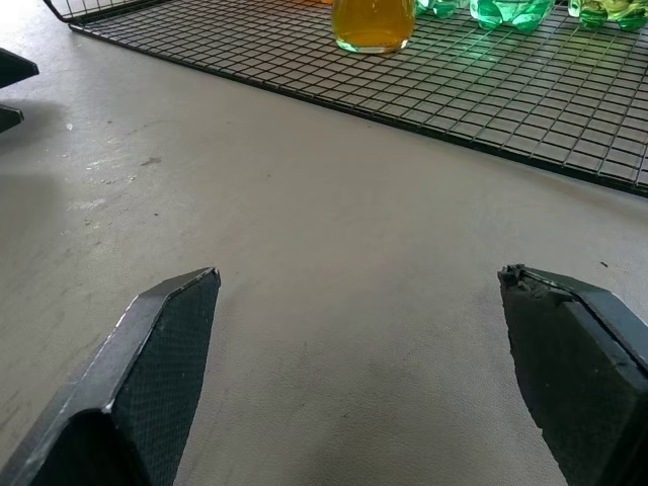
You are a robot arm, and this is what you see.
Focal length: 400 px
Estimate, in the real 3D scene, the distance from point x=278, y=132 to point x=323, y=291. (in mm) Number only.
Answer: 108
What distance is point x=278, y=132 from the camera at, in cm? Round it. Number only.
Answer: 21
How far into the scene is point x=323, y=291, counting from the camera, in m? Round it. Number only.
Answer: 0.13
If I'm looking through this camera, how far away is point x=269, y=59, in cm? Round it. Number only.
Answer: 28
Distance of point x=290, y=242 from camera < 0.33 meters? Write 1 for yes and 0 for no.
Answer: 1
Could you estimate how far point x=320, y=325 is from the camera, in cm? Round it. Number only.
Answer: 12
